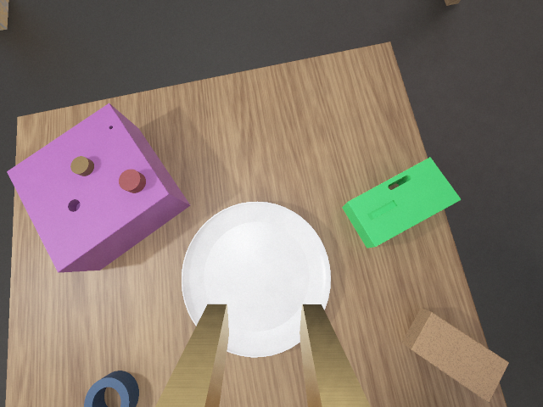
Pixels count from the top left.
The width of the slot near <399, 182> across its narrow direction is 0.7 cm.
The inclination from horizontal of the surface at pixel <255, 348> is 27°.
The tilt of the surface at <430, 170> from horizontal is 0°.
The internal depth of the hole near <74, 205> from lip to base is 1.1 cm.
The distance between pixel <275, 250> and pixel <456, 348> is 20.8 cm.
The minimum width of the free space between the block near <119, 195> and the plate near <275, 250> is 3.6 cm.
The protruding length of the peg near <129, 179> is 1.1 cm.
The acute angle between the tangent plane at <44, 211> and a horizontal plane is 0°.
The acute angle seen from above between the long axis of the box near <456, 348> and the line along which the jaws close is 34°.
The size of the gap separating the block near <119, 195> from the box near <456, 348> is 29.4 cm.
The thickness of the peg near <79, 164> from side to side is 2.0 cm.
